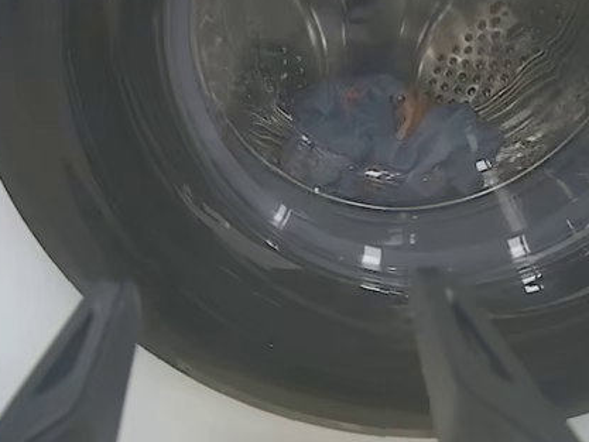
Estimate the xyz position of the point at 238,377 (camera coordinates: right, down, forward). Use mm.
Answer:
(-32, 90, 406)

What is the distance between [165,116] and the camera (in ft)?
1.21

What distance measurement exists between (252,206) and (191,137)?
55 millimetres

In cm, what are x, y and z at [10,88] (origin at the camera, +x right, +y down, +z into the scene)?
(-13.4, -6.3, 32.2)

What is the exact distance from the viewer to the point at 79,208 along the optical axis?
360 millimetres

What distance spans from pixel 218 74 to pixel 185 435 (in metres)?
0.26

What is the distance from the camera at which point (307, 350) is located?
401 millimetres

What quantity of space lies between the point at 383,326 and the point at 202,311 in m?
0.10

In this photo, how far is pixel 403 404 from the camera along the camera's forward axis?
41.6 cm

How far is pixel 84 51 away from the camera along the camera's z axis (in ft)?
1.09

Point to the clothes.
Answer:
(387, 133)

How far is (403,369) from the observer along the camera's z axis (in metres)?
0.41

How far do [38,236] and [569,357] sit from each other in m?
0.30

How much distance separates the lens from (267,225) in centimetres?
40.4

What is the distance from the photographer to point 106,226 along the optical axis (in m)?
0.37
